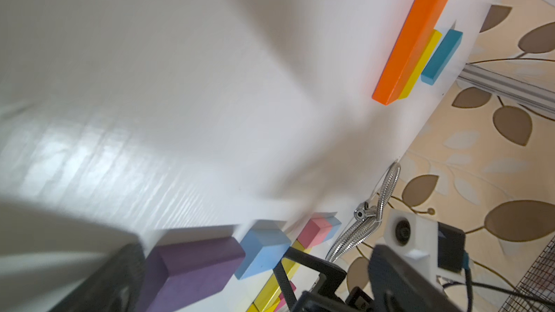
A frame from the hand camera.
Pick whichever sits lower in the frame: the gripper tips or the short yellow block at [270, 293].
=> The short yellow block at [270, 293]
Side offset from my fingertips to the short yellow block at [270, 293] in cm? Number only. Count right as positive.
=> 1.5
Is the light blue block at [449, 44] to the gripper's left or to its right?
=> right
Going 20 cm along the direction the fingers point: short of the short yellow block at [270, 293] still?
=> No
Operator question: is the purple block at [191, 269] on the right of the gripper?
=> No
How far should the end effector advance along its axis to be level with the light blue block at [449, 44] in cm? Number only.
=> 23.5
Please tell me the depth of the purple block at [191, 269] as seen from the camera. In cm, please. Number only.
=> 10.6
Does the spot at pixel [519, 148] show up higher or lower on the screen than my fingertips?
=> Higher
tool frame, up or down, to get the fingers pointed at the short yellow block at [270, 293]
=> down
